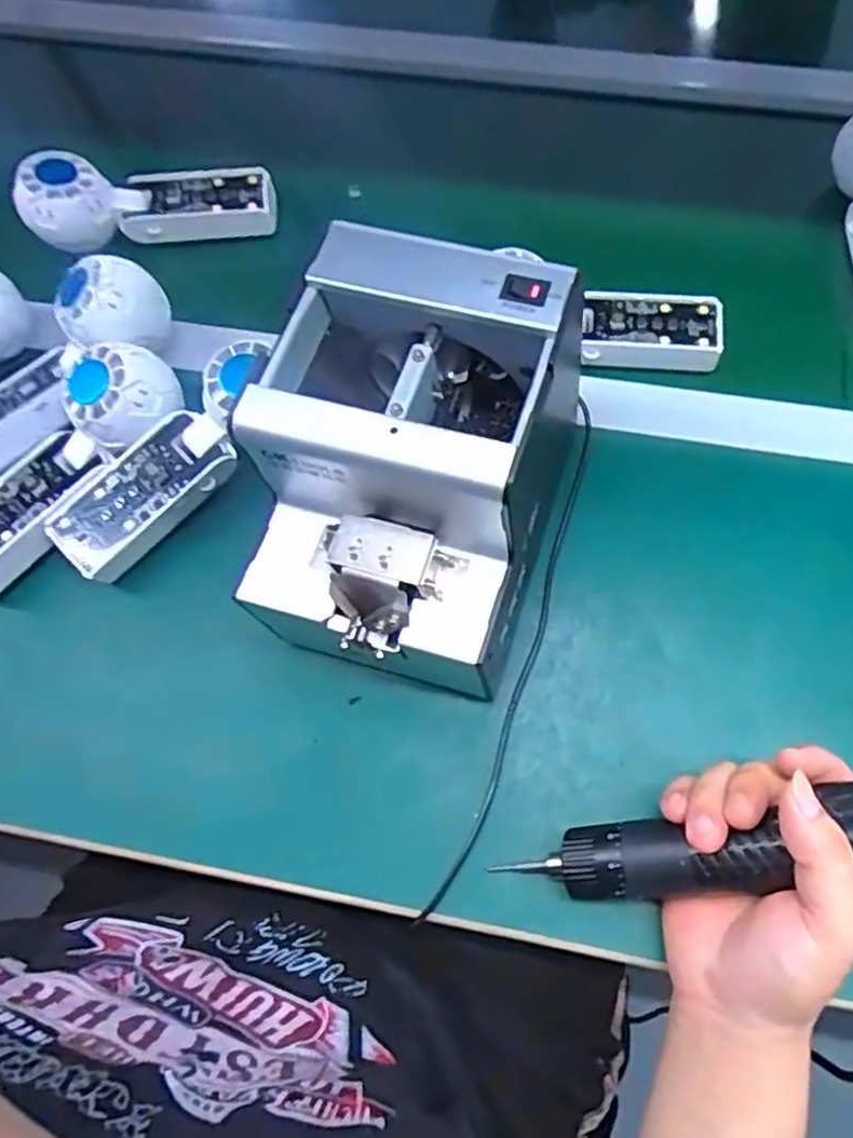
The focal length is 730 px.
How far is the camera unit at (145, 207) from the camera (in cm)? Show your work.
Edges: (11, 197), (277, 219)
Actual size ≈ 20.0 cm
Size in pixels = √((277 − 11)² + (219 − 197)²) = 267 px
Depth = focal length × actual size / size in pixels = 730 × 20.0 / 267 = 54.7 cm
